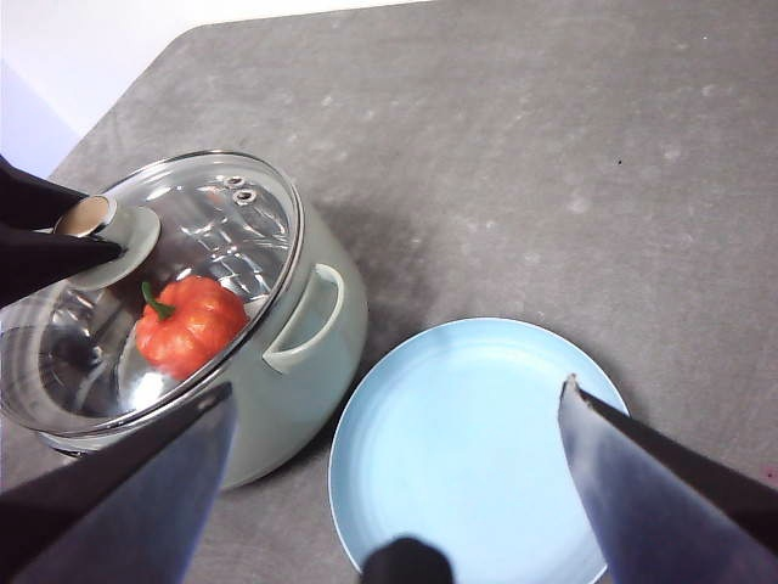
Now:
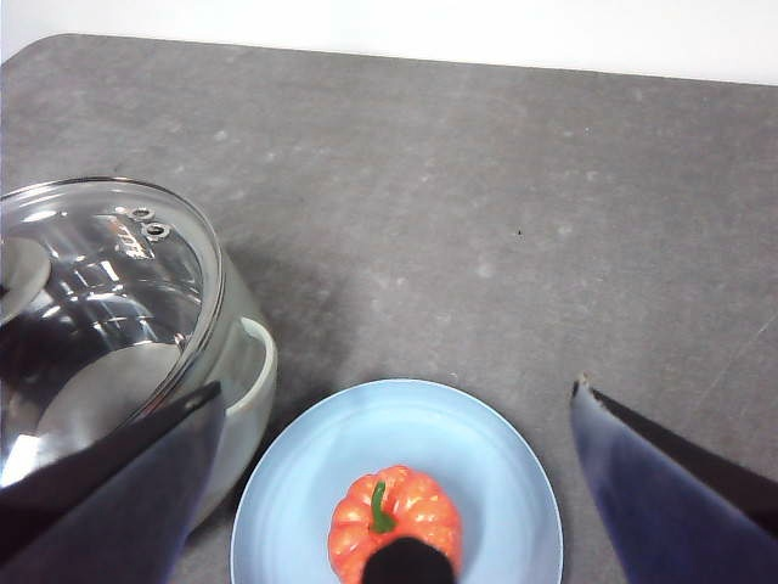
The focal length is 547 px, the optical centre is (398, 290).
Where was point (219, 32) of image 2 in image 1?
[325, 0]
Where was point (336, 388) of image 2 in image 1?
[422, 329]
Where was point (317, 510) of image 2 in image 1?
[406, 438]
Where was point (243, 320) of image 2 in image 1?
[319, 267]
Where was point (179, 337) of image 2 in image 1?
hidden
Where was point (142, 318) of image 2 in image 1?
[257, 272]
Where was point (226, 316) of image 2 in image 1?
[306, 265]
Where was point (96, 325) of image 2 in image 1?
[221, 281]
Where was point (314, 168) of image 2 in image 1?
[409, 121]
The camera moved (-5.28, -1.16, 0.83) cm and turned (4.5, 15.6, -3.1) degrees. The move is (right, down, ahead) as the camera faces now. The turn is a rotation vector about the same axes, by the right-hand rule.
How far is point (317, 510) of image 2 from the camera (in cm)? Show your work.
Same point in image 1: (406, 438)
Lens distortion: small
With the camera's turn undone = (406, 438) rotated by (-4.5, -15.6, 3.1) degrees = (242, 488)
Shift in x = 242 - 317 = -75 px
Pixels from centre = 242 - 398 = -156 px
Depth = (focal length × move right - pixels from centre × move ahead) / shift = (547 × (-5.28) - (-156) × 0.83) / (-75) = (-2888.16 - (-129.48)) / (-75) = -2758.68 / (-75) = 36.8 cm
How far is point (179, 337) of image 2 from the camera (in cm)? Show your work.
Same point in image 1: hidden, so can't triangulate
Depth by eye ≈ 44.0 cm
